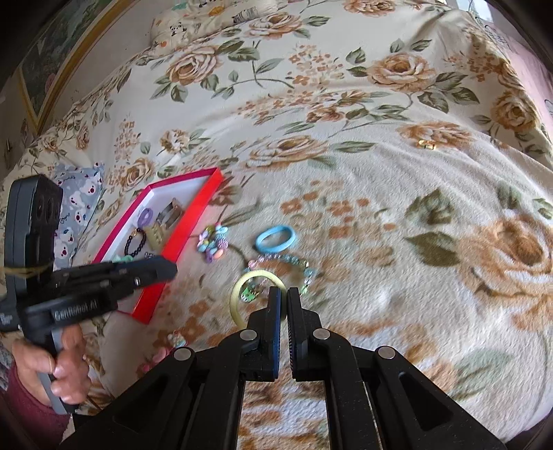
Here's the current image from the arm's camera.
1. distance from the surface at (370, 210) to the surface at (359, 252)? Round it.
Approx. 5 cm.
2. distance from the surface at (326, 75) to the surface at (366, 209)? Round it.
Approx. 44 cm.
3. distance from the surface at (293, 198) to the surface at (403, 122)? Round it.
Approx. 28 cm.
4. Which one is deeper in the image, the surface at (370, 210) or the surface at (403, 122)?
The surface at (403, 122).
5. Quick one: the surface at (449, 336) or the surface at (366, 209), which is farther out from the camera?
The surface at (366, 209).
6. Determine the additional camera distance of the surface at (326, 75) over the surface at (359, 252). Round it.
Approx. 24 cm.
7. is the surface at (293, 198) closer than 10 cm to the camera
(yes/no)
No.
